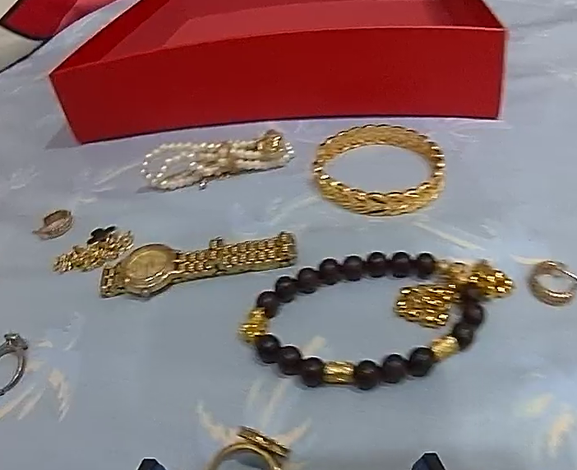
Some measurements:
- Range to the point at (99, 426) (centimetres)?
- The camera is 14.1 centimetres from the point at (99, 426).
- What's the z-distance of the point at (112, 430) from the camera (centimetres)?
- Approximately 13.9 centimetres.
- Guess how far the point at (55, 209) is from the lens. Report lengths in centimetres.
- Roughly 23.9 centimetres.
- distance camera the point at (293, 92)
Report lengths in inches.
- 10.0 inches or so.
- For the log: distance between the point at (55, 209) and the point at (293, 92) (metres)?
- Roughly 0.132 metres in a straight line.
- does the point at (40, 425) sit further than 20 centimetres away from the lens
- No.
